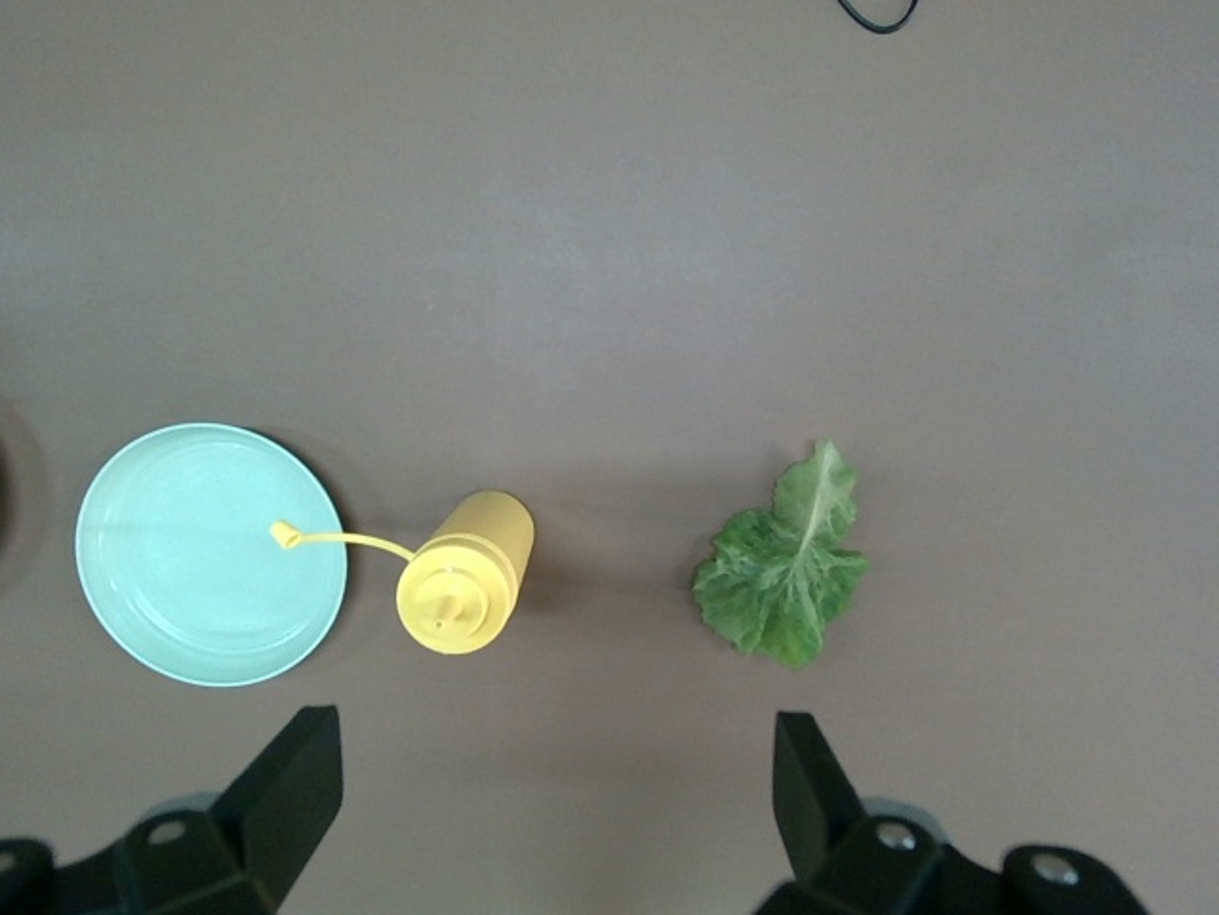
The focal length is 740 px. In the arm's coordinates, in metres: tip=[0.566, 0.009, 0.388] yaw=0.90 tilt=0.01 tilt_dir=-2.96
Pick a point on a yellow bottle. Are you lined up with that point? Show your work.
Yellow bottle: at (459, 586)
Spot straight below the gripper: (598, 483)
Offset right in the image ≈ -0.071 m
Offset up in the image ≈ -0.030 m
Image right, in the arm's axes = (cos(yaw), sin(yaw)) = (cos(0.90), sin(0.90)) = (0.622, 0.783)
Image up, in the arm's axes = (-sin(yaw), cos(yaw)) = (-0.783, 0.622)
Move = offset right · image right + offset up · image up = -0.071 · (0.622, 0.783) + (-0.030) · (-0.783, 0.622) = (-0.021, -0.074) m
Target = tip + move = (0.566, 0.009) + (-0.021, -0.074) = (0.545, -0.065) m
Length of the move = √((-0.021)² + (-0.074)²) = 0.077 m
Lined up (within 0.02 m)? 0.077 ≥ 0.02, so no
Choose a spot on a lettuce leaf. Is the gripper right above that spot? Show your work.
Lettuce leaf: at (776, 580)
Spot straight below the gripper: (598, 483)
Offset right in the image ≈ 0.130 m
Offset up in the image ≈ -0.072 m
Image right, in the arm's axes = (cos(yaw), sin(yaw)) = (cos(0.90), sin(0.90)) = (0.622, 0.783)
Image up, in the arm's axes = (-sin(yaw), cos(yaw)) = (-0.783, 0.622)
Move = offset right · image right + offset up · image up = 0.130 · (0.622, 0.783) + (-0.072) · (-0.783, 0.622) = (0.137, 0.057) m
Target = tip + move = (0.566, 0.009) + (0.137, 0.057) = (0.703, 0.066) m
Length of the move = √(0.137² + 0.057²) = 0.148 m
Lined up (within 0.02 m)? 0.148 ≥ 0.02, so no
